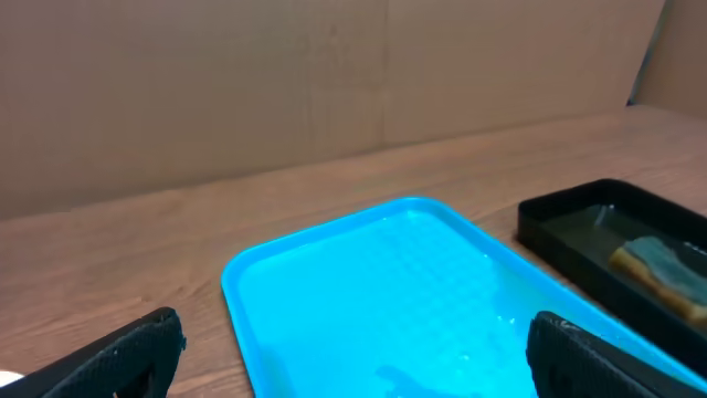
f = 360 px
From where this photo was taken, how far away is pixel (x=451, y=355) (cm)? -> I'd estimate 31.1 cm.
How far away does the sponge @ (x=661, y=265) sit from the point where this was shot (cm)? -> The depth is 36.3 cm.
Less than 23 cm from the camera: is that where the tray @ (x=386, y=289) is? Yes or no? -> no
Compare the depth of pixel (x=570, y=105) and pixel (x=50, y=231). Which is farther? -> Pixel (x=570, y=105), it's more distant.
Which of pixel (x=339, y=112) or pixel (x=192, y=207) is the shorter distance from the camera? -> Going with pixel (x=192, y=207).
I want to know how far pixel (x=239, y=227) is from the camera. (in cm) -> Its depth is about 49.6 cm.
So is pixel (x=369, y=247) further from the camera than 30 cm, would you say? Yes or no? -> yes
